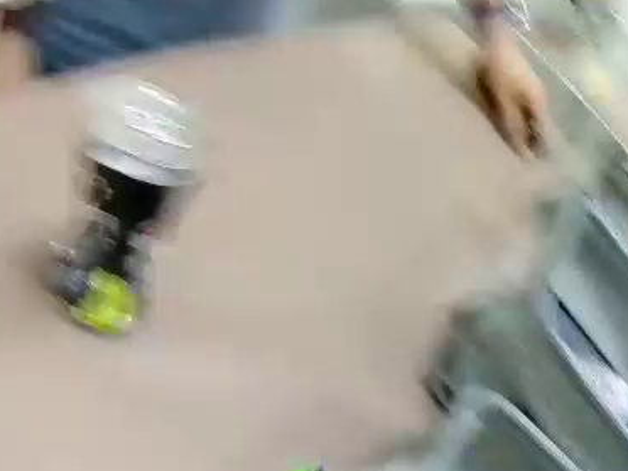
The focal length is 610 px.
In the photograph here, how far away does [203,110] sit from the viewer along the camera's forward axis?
19.79 inches

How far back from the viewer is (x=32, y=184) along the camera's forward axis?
36.7cm

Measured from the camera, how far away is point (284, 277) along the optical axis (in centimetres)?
43.8

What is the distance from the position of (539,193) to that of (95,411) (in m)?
0.656

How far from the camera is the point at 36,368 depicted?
0.298m

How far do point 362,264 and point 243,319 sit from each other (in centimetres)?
13.3

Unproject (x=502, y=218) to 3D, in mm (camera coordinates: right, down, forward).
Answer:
(214, -22, 679)

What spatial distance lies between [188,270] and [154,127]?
0.483ft

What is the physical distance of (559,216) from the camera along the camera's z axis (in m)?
0.544

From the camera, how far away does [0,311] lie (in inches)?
12.05

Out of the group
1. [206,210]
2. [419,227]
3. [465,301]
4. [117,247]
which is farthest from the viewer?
[419,227]

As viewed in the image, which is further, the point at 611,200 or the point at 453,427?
the point at 611,200

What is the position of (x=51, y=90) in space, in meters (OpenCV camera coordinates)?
(-0.197, -0.111, 0.423)

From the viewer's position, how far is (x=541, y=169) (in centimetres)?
84.2

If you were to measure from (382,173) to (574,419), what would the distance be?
30.3 centimetres

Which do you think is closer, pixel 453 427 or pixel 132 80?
pixel 453 427

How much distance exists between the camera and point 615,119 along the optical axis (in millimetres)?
1669

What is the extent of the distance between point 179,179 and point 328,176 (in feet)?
0.938

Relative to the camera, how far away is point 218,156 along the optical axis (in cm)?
47.9

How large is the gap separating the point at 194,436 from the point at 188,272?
0.112 metres

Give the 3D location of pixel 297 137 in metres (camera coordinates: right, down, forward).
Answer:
(-0.015, -0.089, 0.550)

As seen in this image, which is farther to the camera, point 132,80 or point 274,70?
point 274,70

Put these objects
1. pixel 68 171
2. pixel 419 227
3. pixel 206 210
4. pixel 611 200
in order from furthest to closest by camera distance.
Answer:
1. pixel 611 200
2. pixel 419 227
3. pixel 206 210
4. pixel 68 171
